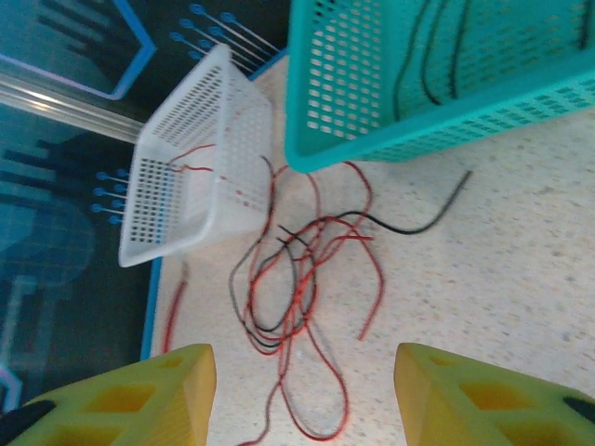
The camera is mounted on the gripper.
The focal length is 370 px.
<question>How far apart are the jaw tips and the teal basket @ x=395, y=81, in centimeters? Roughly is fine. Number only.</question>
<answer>33</answer>
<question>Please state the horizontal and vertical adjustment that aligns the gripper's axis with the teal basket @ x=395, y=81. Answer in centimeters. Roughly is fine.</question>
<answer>right by 9 / up by 4</answer>
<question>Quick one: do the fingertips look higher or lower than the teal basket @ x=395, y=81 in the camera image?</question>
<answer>lower</answer>
